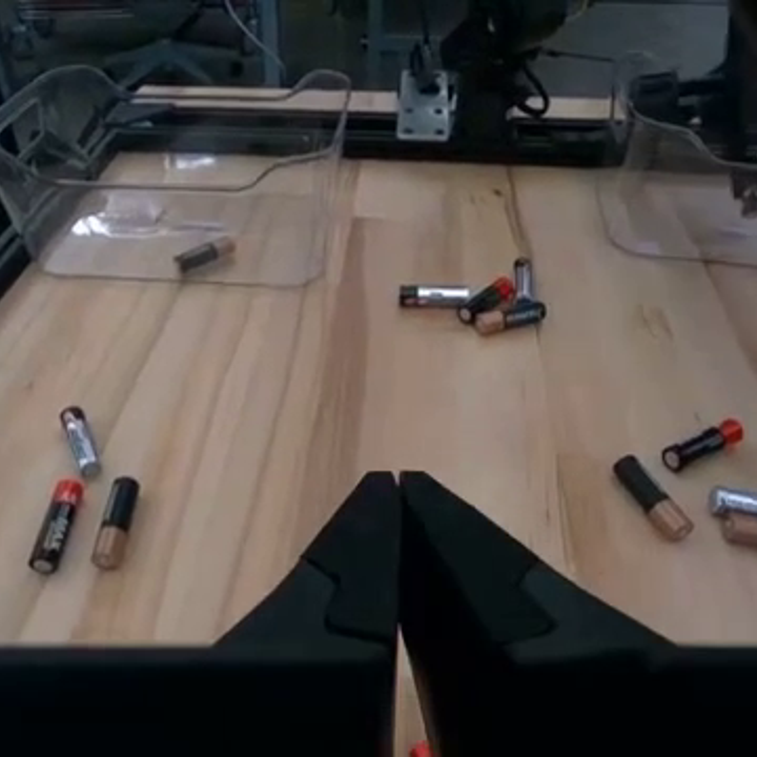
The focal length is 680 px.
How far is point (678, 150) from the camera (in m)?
0.527
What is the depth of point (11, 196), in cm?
47.8
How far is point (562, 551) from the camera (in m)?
0.333
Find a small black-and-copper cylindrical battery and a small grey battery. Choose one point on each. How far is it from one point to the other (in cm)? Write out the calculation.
Small black-and-copper cylindrical battery: at (51, 545), depth ≈ 32.5 cm
Small grey battery: at (732, 501), depth ≈ 34.1 cm
Offset in the image plane ≈ 33.7 cm
Depth offset = 34.1 - 32.5 = 1.6 cm
Straight-line distance = √(offset in the image plane² + depth offset²) = √(33.7² + 1.6²) = 33.7 cm
